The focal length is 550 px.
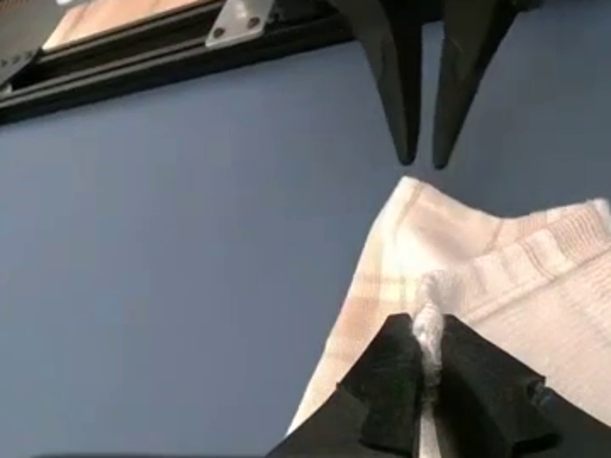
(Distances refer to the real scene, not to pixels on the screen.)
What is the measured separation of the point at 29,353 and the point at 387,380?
0.31 meters

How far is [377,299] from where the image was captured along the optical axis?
0.745 feet

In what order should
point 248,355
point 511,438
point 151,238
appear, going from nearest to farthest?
point 511,438 → point 248,355 → point 151,238

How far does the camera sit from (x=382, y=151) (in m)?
0.28

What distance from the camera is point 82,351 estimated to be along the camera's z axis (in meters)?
0.31

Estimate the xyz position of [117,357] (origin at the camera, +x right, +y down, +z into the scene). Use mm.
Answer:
(-96, 67, 294)

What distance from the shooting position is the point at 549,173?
0.743ft

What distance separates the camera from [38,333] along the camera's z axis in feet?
1.11

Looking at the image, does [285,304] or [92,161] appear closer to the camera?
[285,304]

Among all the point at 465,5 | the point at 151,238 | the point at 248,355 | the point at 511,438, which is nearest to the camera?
the point at 511,438

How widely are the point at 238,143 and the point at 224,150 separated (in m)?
0.01

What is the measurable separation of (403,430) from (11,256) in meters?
0.41

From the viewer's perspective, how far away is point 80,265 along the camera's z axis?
14.04 inches

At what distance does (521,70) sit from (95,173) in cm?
29.7

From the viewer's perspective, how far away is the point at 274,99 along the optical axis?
0.36 meters

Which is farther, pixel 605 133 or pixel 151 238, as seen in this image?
pixel 151 238

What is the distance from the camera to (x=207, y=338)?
10.60 inches

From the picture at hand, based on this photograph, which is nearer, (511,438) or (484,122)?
(511,438)

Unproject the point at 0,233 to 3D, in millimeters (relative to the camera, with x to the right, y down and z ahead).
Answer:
(-223, 4, 433)

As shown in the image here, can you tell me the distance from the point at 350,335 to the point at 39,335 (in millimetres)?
207

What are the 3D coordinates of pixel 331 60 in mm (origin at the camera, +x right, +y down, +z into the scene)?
(18, -105, 350)

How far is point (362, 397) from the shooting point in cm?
6.9

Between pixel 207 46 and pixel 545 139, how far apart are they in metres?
0.25
